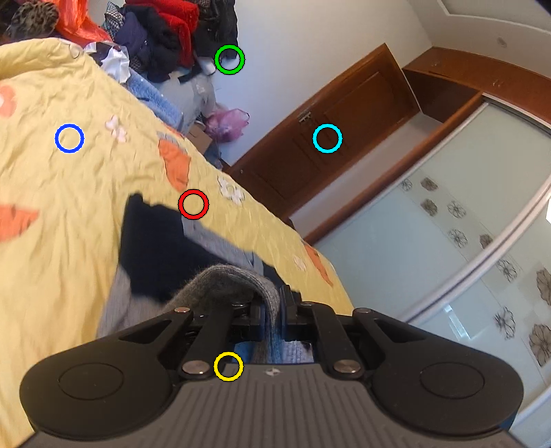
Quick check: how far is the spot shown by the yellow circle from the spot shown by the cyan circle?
About 260.1 centimeters
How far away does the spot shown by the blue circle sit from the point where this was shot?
About 27.3 centimeters
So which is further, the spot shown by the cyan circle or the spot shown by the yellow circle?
The spot shown by the cyan circle
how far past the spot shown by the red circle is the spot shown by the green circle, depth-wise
About 133.6 centimeters
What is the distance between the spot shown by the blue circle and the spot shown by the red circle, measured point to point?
About 26.9 centimeters
